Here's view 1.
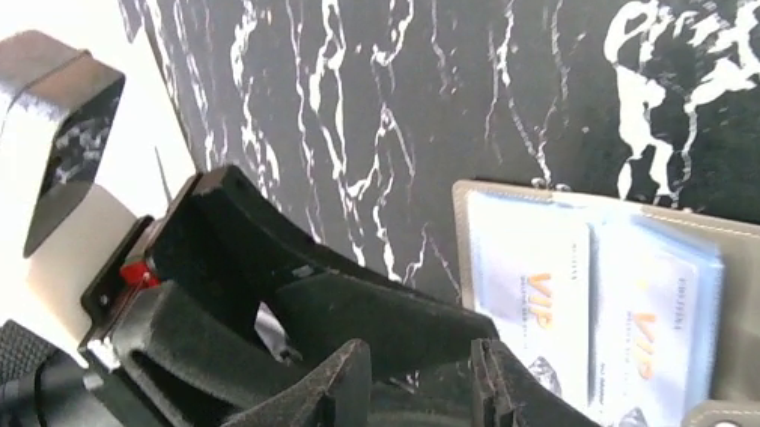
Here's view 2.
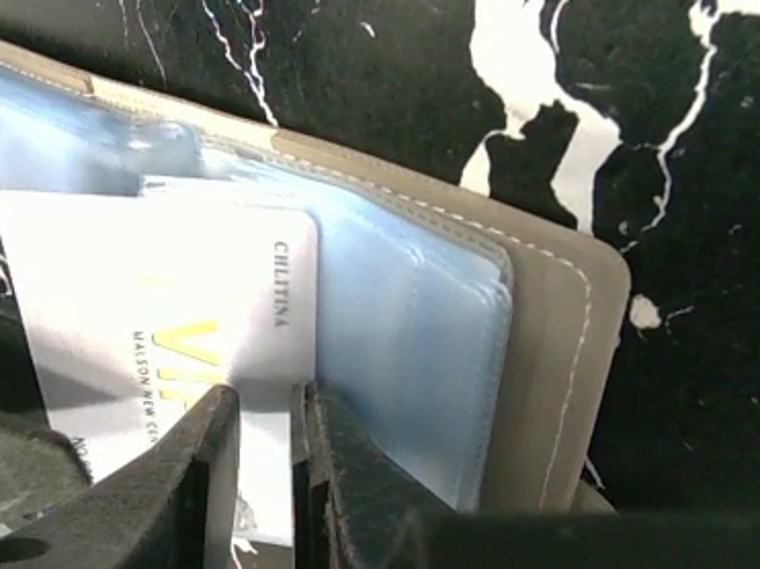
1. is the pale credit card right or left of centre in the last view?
Left
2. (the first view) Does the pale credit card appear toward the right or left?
Right
